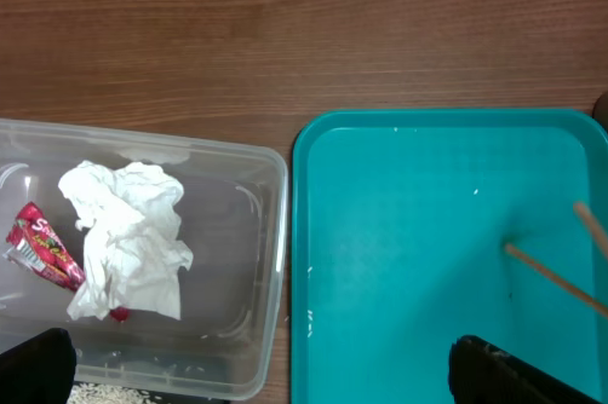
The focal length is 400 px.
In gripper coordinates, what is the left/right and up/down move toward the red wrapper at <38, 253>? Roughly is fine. Shift 20 cm left and 12 cm down.
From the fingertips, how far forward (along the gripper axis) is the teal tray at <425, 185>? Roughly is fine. Roughly 29 cm.
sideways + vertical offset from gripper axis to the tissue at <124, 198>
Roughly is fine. The gripper should go 12 cm left and 7 cm down.
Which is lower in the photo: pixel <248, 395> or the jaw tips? In the photo, pixel <248, 395> appears lower than the jaw tips.
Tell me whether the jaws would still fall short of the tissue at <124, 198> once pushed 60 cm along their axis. No
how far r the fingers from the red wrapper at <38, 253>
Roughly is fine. About 33 cm straight-line.
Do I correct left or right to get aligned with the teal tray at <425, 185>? Hmm, right.
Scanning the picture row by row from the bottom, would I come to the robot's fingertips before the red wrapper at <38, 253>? Yes.
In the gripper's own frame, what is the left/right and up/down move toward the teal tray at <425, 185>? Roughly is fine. It's 16 cm right and 7 cm down.
